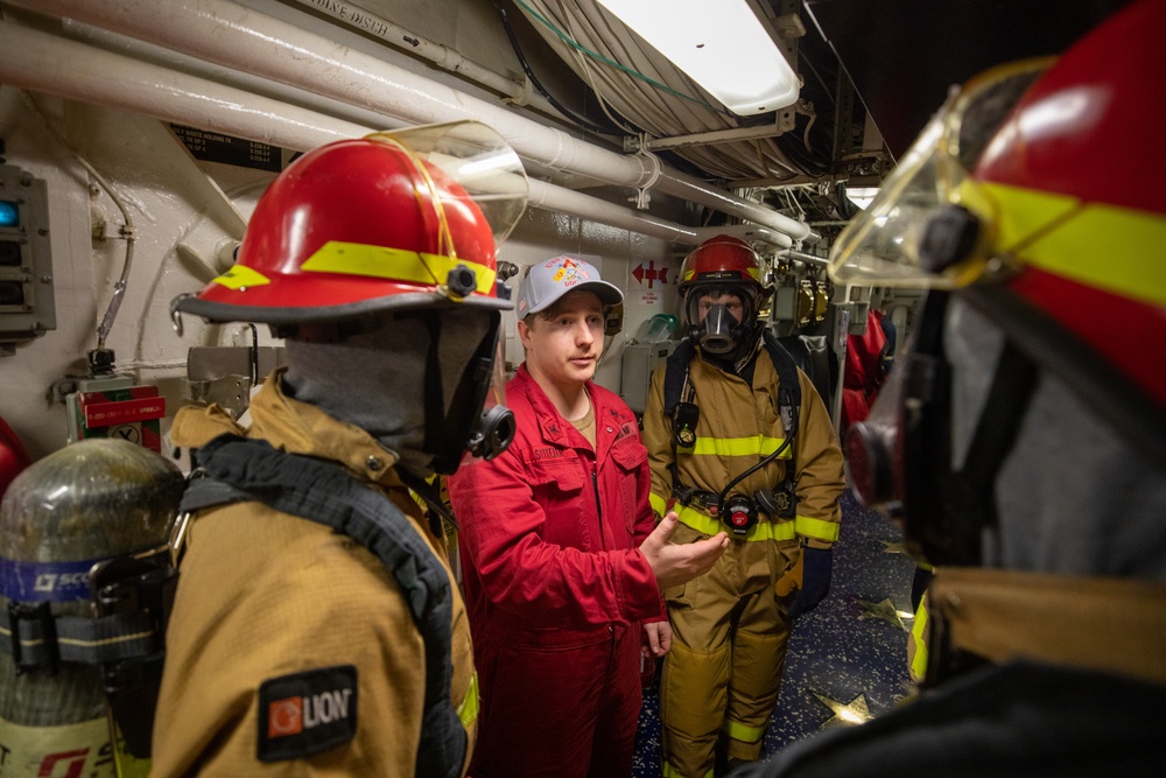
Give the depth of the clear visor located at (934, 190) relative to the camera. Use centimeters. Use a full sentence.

Looking through the camera, the clear visor located at (934, 190) is about 56 cm away.

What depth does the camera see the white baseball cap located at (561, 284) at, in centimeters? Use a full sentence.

The camera depth at the white baseball cap located at (561, 284) is 129 cm.

